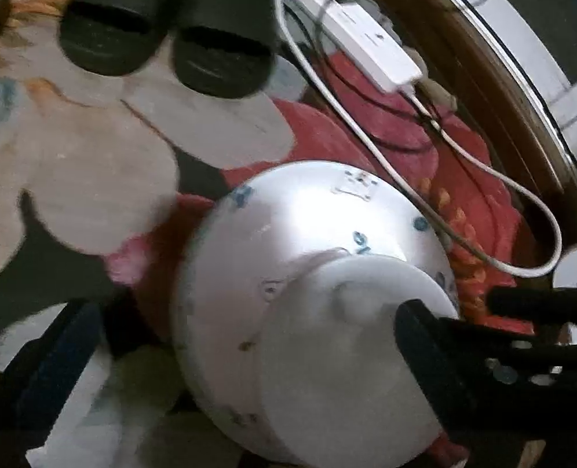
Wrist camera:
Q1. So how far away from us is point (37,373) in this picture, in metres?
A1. 0.066 m

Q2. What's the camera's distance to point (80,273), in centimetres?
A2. 19.2 cm

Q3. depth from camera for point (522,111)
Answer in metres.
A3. 0.424 m

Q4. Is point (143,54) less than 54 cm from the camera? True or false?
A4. True

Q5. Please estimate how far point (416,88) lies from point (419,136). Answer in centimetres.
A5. 9.1 cm

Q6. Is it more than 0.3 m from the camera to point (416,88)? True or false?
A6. True

